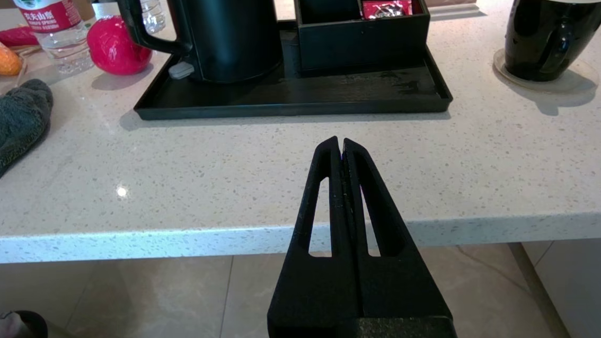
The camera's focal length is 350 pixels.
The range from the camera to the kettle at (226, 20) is 39.6 centimeters.
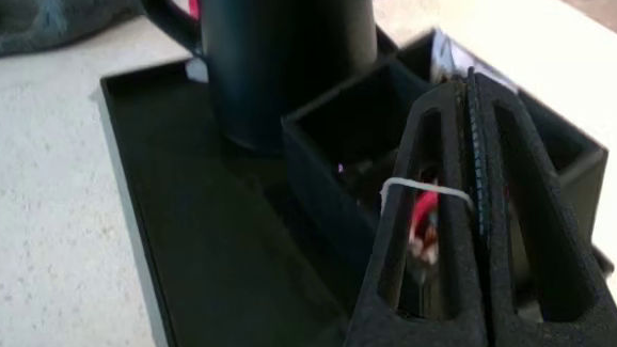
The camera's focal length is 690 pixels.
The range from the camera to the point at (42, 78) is 63.9 centimeters.
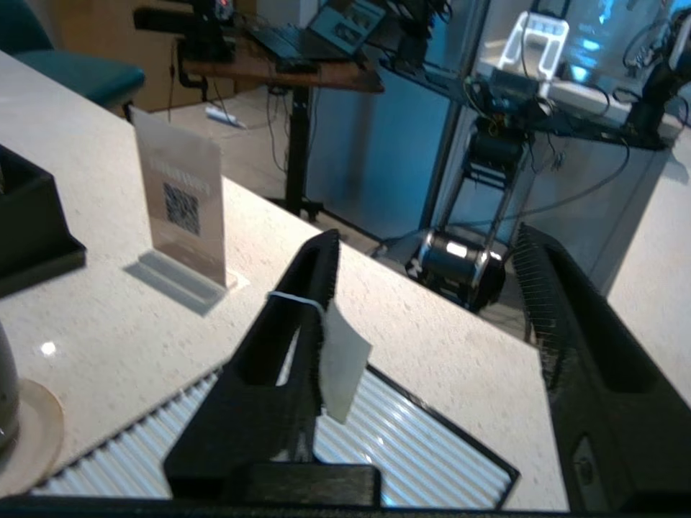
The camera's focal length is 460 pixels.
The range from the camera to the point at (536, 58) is 108.5 centimeters.
